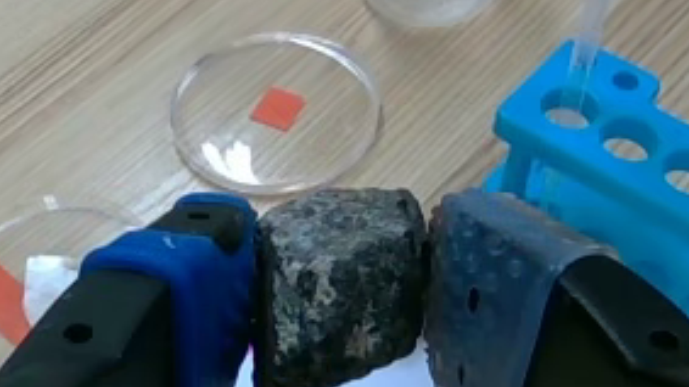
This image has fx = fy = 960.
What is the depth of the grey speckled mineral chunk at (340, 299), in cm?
14.5
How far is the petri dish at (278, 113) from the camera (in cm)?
42.5
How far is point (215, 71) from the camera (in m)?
0.442
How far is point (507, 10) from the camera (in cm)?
45.4
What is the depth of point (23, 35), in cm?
46.5
